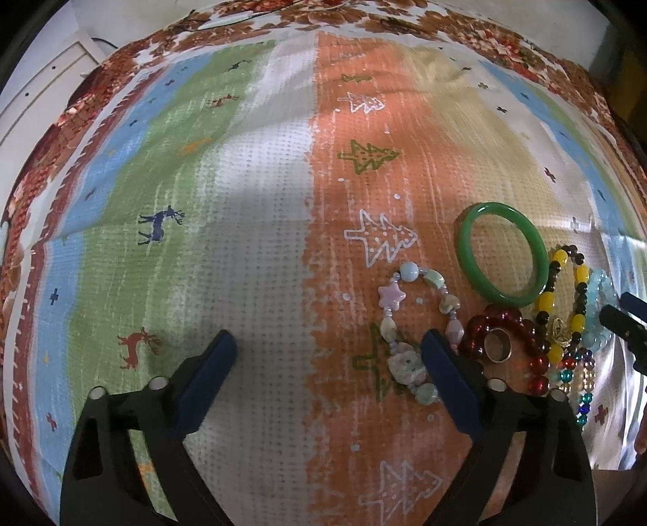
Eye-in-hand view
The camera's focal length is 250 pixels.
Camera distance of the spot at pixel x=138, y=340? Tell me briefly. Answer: About 107 millimetres from the camera.
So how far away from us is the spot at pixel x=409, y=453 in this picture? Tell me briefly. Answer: About 88 millimetres from the camera.
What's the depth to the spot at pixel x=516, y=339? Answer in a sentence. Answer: The depth is 111 millimetres.
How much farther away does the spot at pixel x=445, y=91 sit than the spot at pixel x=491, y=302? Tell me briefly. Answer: Looks like 92 millimetres.
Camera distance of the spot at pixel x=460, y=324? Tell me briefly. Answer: About 115 millimetres.
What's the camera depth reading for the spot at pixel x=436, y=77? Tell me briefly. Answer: 229 millimetres.
